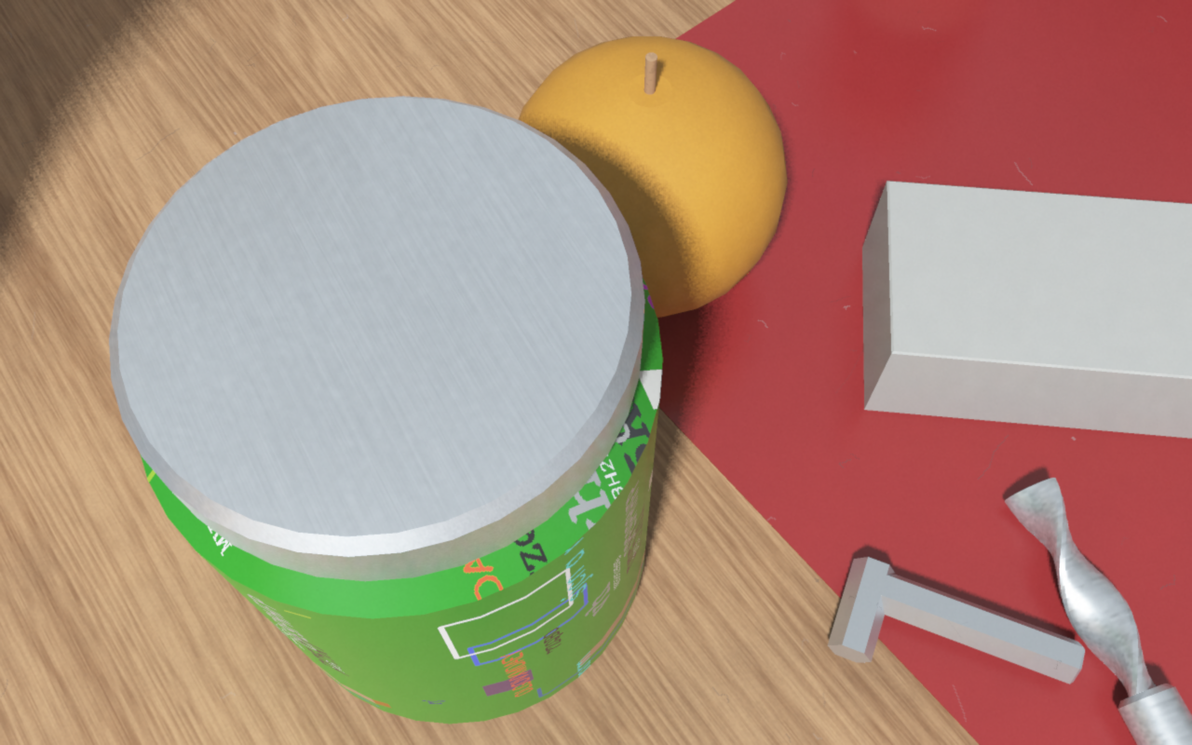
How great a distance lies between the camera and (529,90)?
1.054 feet

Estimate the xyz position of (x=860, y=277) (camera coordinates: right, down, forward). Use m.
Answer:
(0.071, -0.025, 0.289)

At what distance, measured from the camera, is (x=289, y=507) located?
142 millimetres

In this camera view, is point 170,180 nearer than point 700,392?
No

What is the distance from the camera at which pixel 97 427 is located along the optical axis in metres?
0.272

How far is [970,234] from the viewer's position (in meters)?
0.259

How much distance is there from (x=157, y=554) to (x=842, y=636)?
159 mm

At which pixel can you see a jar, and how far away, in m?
(402,397), 0.150 m

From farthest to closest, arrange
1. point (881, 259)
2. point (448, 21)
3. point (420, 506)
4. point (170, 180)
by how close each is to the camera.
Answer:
point (448, 21), point (170, 180), point (881, 259), point (420, 506)

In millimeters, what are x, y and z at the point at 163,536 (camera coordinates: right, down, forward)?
(-103, 39, 258)

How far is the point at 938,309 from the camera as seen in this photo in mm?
249

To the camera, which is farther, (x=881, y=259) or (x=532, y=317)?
(x=881, y=259)

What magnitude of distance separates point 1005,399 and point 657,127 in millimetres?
106

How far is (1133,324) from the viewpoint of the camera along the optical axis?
0.247m

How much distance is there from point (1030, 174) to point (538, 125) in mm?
147

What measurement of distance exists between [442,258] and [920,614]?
142 millimetres

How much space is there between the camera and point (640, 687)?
24.1 centimetres

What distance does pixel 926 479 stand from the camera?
0.861ft
